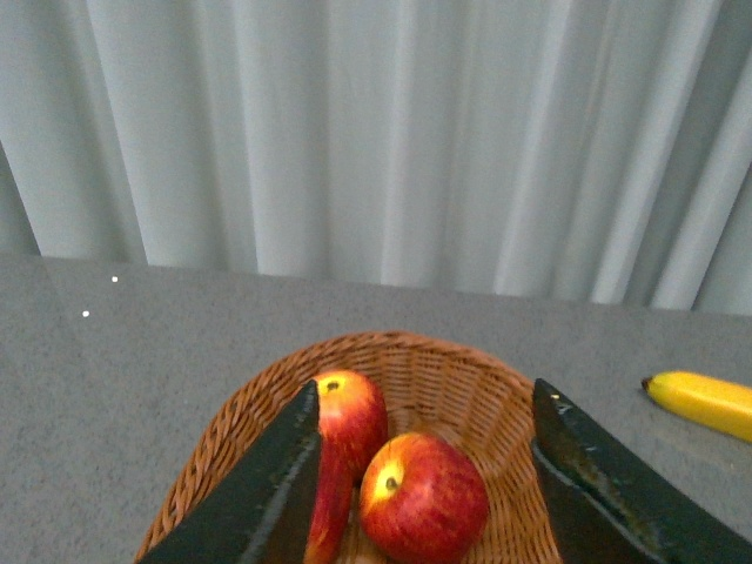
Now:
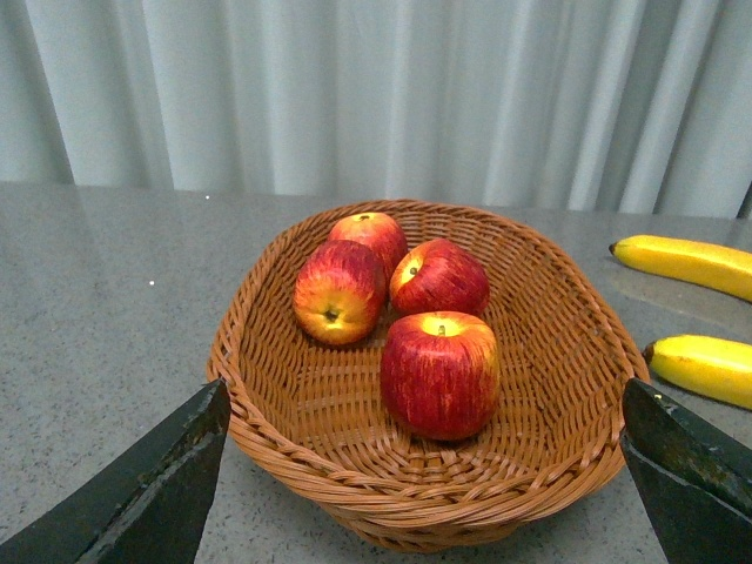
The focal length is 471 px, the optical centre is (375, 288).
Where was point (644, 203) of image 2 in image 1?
[684, 293]
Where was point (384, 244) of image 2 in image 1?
[354, 432]
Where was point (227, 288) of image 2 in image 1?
[174, 441]
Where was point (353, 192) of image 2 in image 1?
[347, 268]
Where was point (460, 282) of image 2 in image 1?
[448, 521]
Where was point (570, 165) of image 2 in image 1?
[596, 249]
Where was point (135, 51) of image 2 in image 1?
[102, 115]
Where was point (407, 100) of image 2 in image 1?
[406, 178]
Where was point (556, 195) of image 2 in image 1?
[578, 281]
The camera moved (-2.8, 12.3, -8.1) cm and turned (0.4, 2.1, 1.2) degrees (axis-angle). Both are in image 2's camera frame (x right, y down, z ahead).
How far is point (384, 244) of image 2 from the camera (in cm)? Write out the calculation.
In image 1: (354, 432)
Lens distortion: small
Without the rotation = (354, 432) rotated by (-0.4, -2.1, -1.2) degrees = (340, 437)
Disparity in y = 437 − 244 = 193 px
Pixels from centre = 437 − 288 = 149 px
Depth = (focal length × move down − pixels from centre × move ahead) / disparity = (471 × 12.3 − 149 × (-8.1)) / 193 = (5793.3 − (-1206.9)) / 193 = 7000.2 / 193 = 36.3 cm
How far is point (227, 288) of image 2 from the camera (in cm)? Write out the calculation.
In image 1: (174, 441)
Lens distortion: small
Without the rotation = (174, 441) rotated by (-0.4, -2.1, -1.2) degrees = (156, 452)
Disparity in y = 452 − 288 = 164 px
Pixels from centre = 452 − 288 = 164 px
Depth = (focal length × move down − pixels from centre × move ahead) / disparity = (471 × 12.3 − 164 × (-8.1)) / 164 = (5793.3 − (-1328.4)) / 164 = 7121.7 / 164 = 43.4 cm
